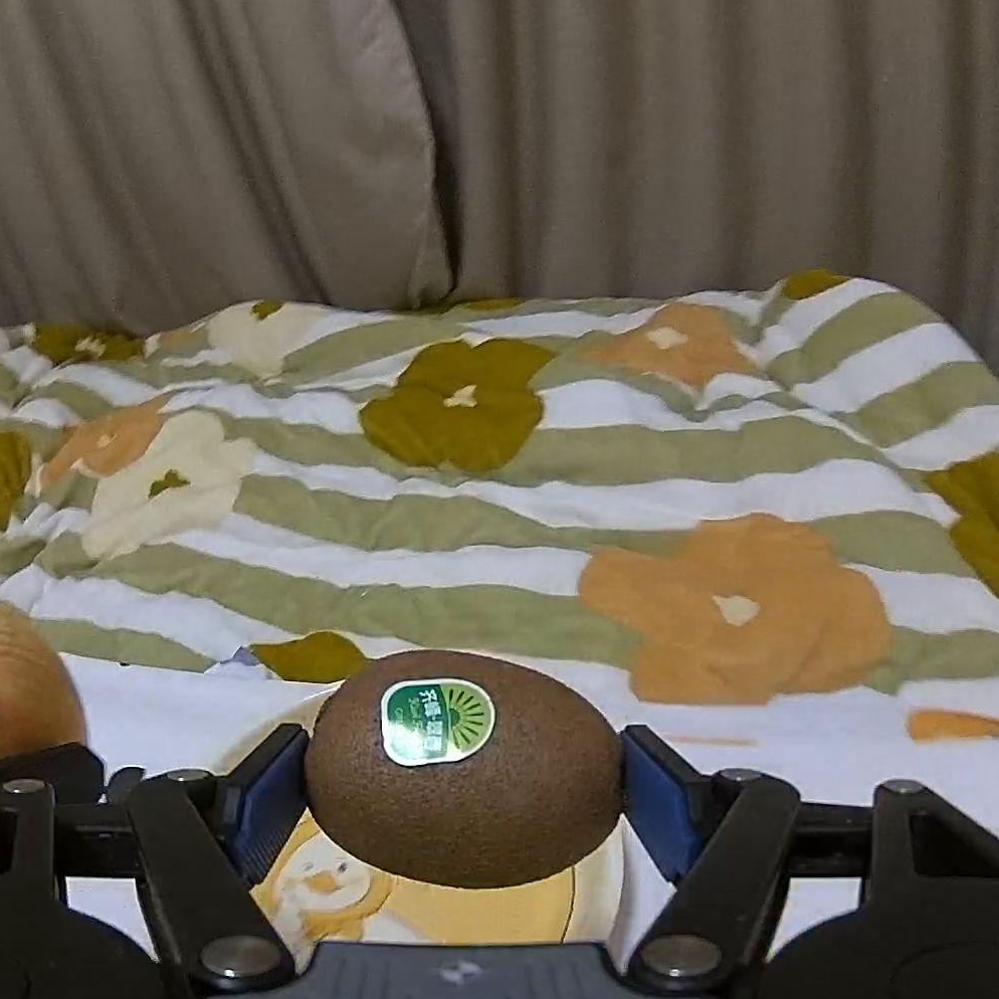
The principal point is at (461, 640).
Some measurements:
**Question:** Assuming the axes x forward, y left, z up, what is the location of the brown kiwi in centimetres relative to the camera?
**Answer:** 11.7, -0.8, -4.1

